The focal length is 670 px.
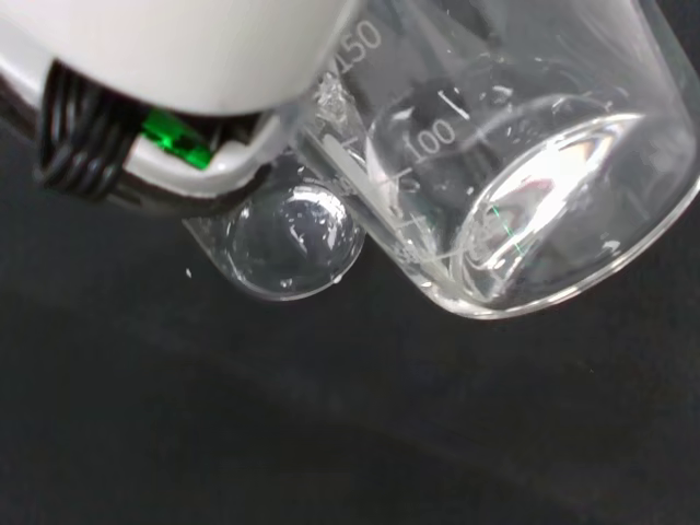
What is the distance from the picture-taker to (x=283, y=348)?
0.815ft

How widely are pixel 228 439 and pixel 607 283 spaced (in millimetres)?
146

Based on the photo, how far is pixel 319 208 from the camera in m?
0.270

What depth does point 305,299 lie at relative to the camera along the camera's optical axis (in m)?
0.257

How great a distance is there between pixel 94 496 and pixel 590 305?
0.607 ft

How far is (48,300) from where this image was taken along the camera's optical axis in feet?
0.897

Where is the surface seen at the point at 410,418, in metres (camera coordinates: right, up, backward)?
(0.020, -0.053, -0.229)

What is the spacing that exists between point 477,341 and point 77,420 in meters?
0.148

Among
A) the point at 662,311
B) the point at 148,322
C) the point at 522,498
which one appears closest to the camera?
the point at 522,498

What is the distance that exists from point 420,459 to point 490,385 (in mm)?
35

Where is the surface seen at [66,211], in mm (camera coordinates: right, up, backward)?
(-126, 23, -295)

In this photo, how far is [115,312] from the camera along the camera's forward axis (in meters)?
0.266

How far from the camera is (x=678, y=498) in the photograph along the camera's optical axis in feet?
0.676

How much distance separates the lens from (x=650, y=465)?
21.2cm

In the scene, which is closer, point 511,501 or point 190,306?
point 511,501

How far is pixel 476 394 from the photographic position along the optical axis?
230 mm

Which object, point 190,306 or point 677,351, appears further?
point 190,306

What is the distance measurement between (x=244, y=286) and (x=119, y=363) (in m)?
0.055

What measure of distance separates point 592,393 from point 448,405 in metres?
0.047

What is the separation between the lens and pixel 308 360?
0.245 meters

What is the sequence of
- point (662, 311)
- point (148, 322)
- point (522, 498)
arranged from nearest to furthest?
point (522, 498), point (662, 311), point (148, 322)

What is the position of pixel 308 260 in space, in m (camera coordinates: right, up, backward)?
(-0.017, 0.001, -0.261)

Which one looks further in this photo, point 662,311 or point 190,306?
point 190,306
